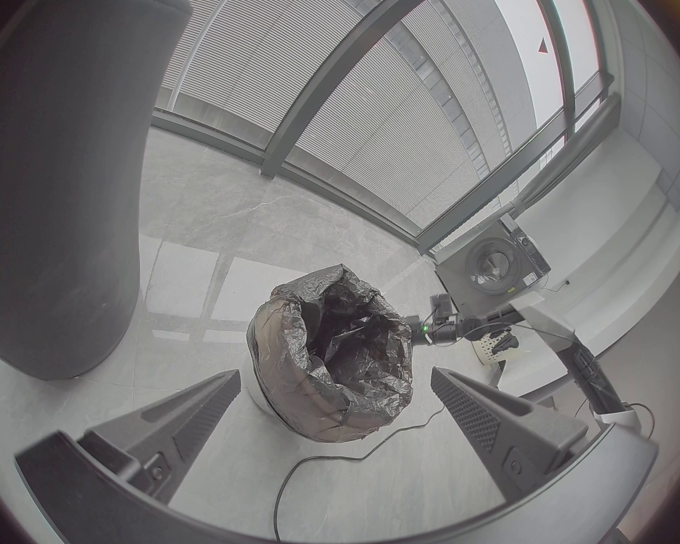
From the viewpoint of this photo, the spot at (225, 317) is 39.3 cm away.
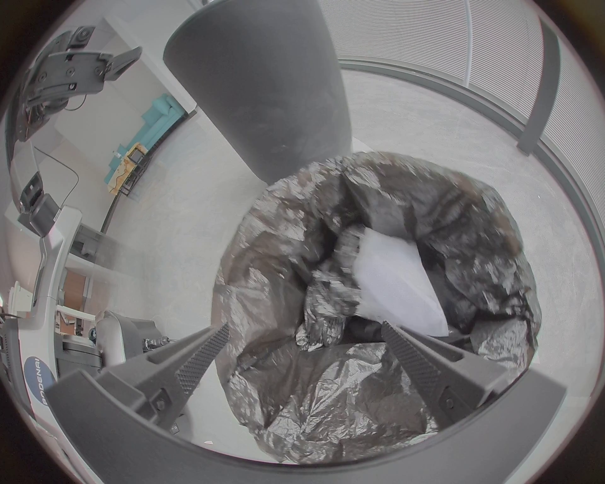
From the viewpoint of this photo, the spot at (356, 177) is 11.5 cm away.
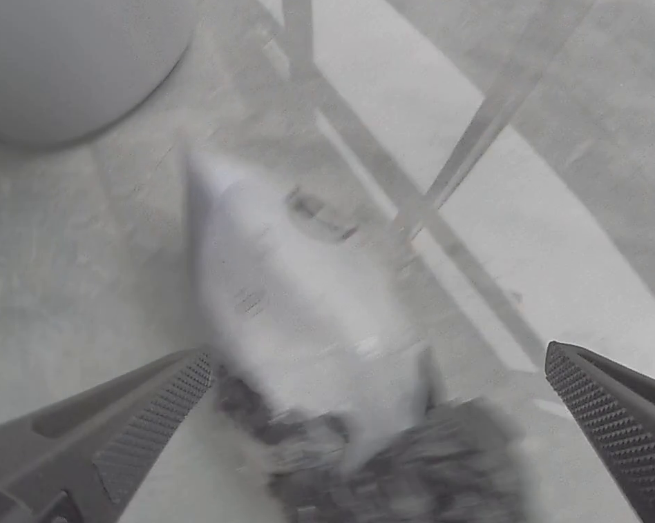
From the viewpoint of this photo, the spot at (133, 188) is 19.5 cm away.
